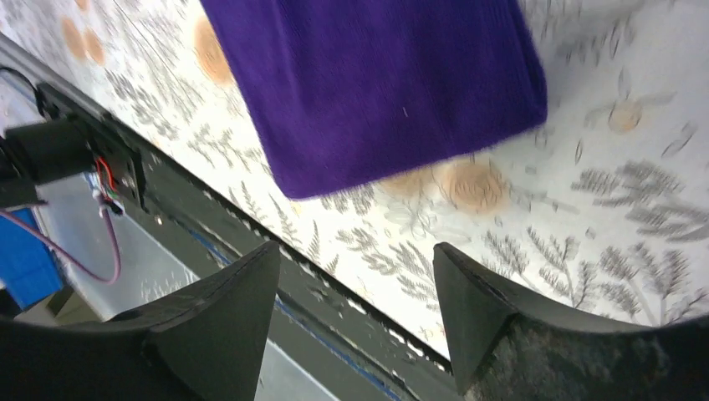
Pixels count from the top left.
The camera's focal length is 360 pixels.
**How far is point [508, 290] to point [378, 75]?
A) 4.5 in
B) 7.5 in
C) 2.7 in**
A

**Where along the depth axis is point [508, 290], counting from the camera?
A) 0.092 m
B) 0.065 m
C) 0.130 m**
A

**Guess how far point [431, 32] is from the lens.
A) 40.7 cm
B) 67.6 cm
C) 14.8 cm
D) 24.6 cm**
C

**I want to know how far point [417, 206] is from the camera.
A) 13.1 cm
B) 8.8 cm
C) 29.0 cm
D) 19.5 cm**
D

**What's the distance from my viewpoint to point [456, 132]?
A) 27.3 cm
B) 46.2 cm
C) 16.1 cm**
C

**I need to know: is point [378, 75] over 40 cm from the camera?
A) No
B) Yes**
A

